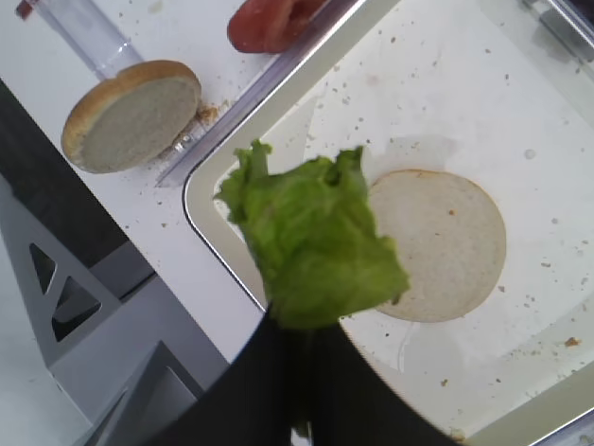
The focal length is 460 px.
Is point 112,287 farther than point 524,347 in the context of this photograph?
Yes

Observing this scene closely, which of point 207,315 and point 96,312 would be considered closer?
point 207,315

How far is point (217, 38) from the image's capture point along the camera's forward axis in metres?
0.31

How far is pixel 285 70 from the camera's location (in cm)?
27.3

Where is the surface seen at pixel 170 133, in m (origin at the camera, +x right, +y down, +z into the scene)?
(-0.084, -0.059, 0.307)

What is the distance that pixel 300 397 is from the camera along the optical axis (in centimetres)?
11.2

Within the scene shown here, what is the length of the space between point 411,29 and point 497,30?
4.7 centimetres

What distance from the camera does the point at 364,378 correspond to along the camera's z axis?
0.268 feet

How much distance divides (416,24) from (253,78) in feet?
0.35

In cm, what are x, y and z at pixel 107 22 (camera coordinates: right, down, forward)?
(-13.3, -14.1, 32.5)

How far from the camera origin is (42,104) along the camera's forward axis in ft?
1.14

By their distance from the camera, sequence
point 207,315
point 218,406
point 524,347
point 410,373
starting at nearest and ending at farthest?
point 218,406
point 524,347
point 410,373
point 207,315

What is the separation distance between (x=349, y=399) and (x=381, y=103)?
0.24m

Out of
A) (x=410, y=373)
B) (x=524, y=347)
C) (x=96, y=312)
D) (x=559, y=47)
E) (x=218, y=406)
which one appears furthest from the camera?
(x=96, y=312)

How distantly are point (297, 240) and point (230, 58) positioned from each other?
0.24 metres

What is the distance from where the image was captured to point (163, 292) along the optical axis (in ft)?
1.97

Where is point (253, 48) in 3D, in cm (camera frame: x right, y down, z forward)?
(-2.5, -10.1, 26.5)

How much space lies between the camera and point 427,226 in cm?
27.5

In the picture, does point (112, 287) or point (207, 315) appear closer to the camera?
point (207, 315)

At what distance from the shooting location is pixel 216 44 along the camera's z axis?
0.31 m

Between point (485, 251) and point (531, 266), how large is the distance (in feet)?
0.10

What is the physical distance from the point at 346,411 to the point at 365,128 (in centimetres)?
23.6

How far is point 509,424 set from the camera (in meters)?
0.29
